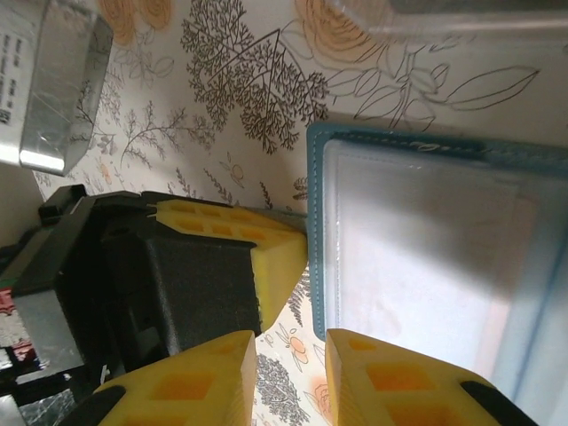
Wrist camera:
Of the flowered table at (222, 80) and the holder at (426, 257), the camera is closer to the holder.
The 3D distance between the holder at (426, 257) and the flowered table at (222, 80) comes to 11.1 cm.
In the real scene, the point at (59, 82) and the point at (112, 250) are separated by 4.8 cm, point to point.
The depth gap between the point at (275, 287) and the farther point at (124, 76) is 7.8 cm.
Seen from the camera, the point at (59, 82) lies at a depth of 8.0 cm.
The distance between the lens and the point at (343, 99) is 11.6 cm.
Seen from the camera, of the point at (128, 177) and the point at (112, 250) the further one is the point at (128, 177).
